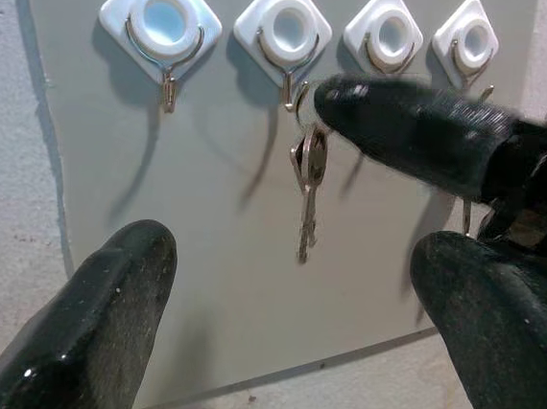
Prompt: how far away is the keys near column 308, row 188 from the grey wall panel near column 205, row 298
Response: ~77 mm

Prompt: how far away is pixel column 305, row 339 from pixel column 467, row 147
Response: ~156 mm

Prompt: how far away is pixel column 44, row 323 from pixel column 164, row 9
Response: ~139 mm

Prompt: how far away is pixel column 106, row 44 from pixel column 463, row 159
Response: ~138 mm

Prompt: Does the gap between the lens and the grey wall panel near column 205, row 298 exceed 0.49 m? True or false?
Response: False

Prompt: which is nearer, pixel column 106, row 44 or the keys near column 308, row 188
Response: The closer one is pixel column 106, row 44.

